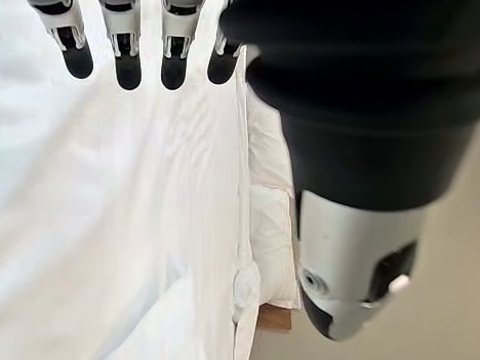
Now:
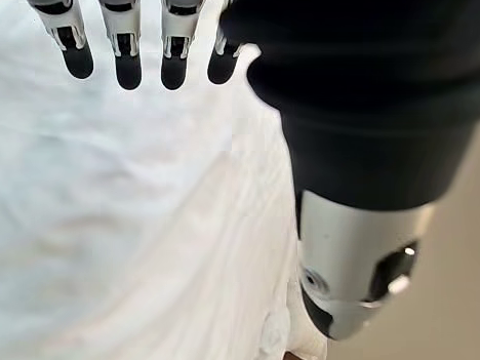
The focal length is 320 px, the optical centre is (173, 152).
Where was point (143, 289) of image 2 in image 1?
[25, 236]
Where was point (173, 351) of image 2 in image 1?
[96, 303]
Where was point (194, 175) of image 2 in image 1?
[68, 101]
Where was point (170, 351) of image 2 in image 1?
[91, 303]
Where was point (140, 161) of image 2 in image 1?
out of view
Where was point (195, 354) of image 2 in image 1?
[136, 307]
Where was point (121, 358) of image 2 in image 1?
[15, 318]
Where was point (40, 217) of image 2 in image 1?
out of view
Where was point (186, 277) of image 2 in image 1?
[87, 217]
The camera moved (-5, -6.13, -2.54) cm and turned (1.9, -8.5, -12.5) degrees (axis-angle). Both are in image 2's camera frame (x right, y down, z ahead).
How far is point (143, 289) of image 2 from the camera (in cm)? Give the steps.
Match in image 1: (25, 236)
Lens distortion: small
Without the rotation = (25, 236) rotated by (-1.9, 8.5, 12.5) degrees = (63, 215)
Shift in x = 63 - 143 = -80 px
Pixels from centre = 63 - 173 = -110 px
Depth = (focal length * move right - pixels from centre * move ahead) / shift = (320 * (-5) - (-110) * (-2.54)) / (-80) = (-1600 - 279.4) / (-80) = -1879.4 / (-80) = 23.5 cm
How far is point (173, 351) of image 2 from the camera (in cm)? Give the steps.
Match in image 1: (96, 303)
Lens distortion: small
Without the rotation = (96, 303) rotated by (-1.9, 8.5, 12.5) degrees = (113, 296)
Shift in x = 113 - 173 = -60 px
Pixels from centre = 113 - 173 = -60 px
Depth = (focal length * move right - pixels from centre * move ahead) / shift = (320 * (-5) - (-60) * (-2.54)) / (-60) = (-1600 - 152.4) / (-60) = -1752.4 / (-60) = 29.2 cm
